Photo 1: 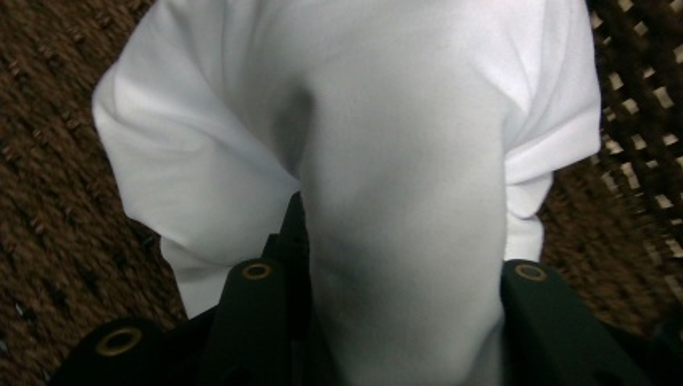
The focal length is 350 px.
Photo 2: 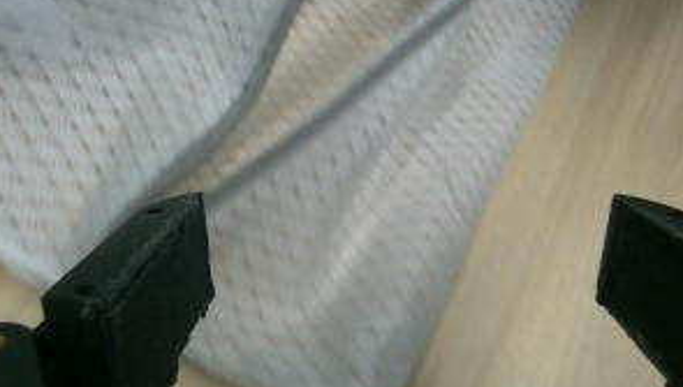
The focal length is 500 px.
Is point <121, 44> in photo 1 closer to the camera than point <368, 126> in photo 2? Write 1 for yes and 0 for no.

1

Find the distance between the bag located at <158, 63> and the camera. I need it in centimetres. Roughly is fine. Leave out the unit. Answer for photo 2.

18

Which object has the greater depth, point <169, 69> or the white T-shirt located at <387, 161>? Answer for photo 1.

point <169, 69>

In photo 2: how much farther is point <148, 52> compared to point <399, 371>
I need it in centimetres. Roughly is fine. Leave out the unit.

4

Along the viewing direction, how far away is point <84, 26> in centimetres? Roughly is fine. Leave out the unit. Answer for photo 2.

19

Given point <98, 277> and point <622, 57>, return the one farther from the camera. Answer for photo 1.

point <622, 57>

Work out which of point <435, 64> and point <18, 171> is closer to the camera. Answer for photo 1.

point <435, 64>

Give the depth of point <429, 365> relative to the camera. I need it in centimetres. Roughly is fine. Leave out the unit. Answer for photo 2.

14

